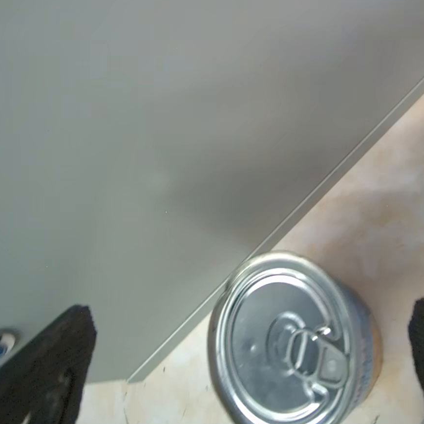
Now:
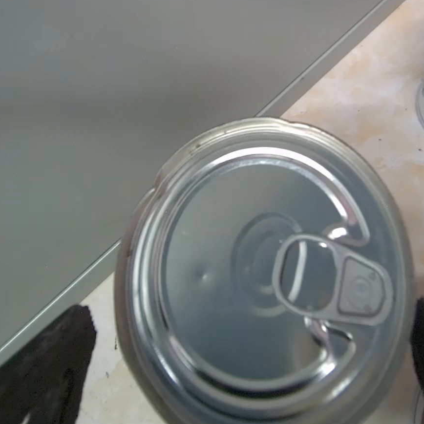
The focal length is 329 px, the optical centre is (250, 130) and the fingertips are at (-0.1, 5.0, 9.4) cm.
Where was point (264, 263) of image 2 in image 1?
[283, 343]
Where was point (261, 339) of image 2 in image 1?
[280, 389]
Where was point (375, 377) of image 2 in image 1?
[334, 417]
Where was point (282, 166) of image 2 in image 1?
[294, 285]
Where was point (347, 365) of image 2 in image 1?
[322, 408]
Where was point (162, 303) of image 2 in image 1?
[231, 360]
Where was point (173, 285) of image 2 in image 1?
[236, 350]
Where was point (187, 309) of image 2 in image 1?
[243, 366]
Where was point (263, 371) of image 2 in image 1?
[277, 406]
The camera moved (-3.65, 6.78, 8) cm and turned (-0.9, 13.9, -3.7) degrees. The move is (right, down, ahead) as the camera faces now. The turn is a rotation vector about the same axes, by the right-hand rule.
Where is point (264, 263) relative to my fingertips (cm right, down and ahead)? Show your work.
In image 1: (283, 343)
Lens distortion: small
Corrected for the turn = (283, 343) rotated by (0.9, -13.9, 3.7) degrees = (189, 337)
Parallax in x = 189 − 264 = -75 px
Pixels from centre = 189 − 250 = -61 px
Depth = (focal length × move right − pixels from centre × move ahead) ÷ parallax = (329 × (-3.65) − (-61) × 8) ÷ (-75) = (-1200.85 − (-488)) ÷ (-75) = -712.85 ÷ (-75) = 9.5 cm
Right of the camera ≈ 0.4 cm
Down from the camera ≈ 3.6 cm
From the fingertips = (right, down, depth) − fingertips = (0.4, 3.6, 9.5) − (-0.1, 5.0, 9.4) = (0.5, -1.4, 0.1) cm
If I closed now, would that point be between the fingertips? maybe
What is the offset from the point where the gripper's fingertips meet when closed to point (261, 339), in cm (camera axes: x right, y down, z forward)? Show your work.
In image 1: (280, 389)
Lens distortion: small
Corrected for the turn = (280, 389) rotated by (0.9, -13.9, 3.7) degrees = (183, 383)
Parallax in x = 183 − 261 = -78 px
Pixels from centre = 183 − 250 = -67 px
Depth = (focal length × move right − pixels from centre × move ahead) ÷ parallax = (329 × (-3.65) − (-67) × 8) ÷ (-78) = (-1200.85 − (-536)) ÷ (-78) = -664.85 ÷ (-78) = 8.5 cm
Right of the camera ≈ 0.3 cm
Down from the camera ≈ 5.1 cm
From the fingertips = (right, down, depth) − fingertips = (0.3, 5.1, 8.5) − (-0.1, 5.0, 9.4) = (0.4, 0.1, -0.9) cm
If I closed now, would that point be between the fingertips? yes
